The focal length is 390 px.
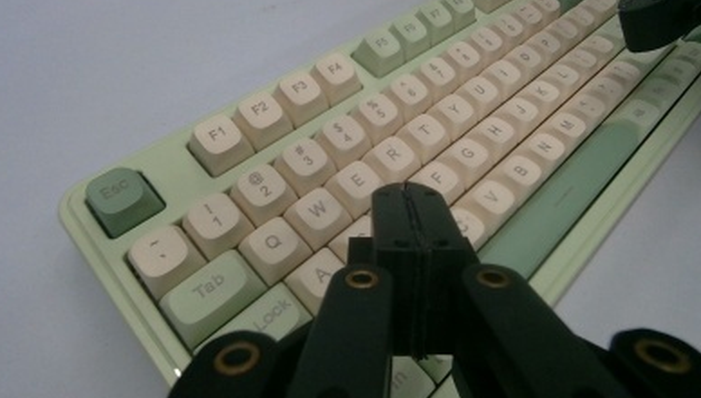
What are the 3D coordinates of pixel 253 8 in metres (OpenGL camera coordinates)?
(-0.062, 0.123, -0.253)

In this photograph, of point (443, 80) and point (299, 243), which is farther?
point (443, 80)

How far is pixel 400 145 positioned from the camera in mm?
154

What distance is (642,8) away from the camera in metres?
0.145

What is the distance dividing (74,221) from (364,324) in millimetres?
120

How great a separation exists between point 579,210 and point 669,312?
58 millimetres

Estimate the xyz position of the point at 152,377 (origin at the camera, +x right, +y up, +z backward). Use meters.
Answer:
(-0.067, -0.060, -0.134)

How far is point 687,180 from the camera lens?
19.0 cm

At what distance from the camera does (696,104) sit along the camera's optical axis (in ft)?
0.628

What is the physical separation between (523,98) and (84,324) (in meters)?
0.200

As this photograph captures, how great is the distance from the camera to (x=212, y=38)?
0.234 m

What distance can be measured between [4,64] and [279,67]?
146 mm

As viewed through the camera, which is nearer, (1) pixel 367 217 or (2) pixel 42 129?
(1) pixel 367 217

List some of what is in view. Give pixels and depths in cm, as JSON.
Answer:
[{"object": "keyboard", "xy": [358, 158], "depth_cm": 15.4}]

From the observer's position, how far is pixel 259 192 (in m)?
0.135

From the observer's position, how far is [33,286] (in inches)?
5.89

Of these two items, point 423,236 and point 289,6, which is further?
point 289,6

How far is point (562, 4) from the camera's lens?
0.709 feet
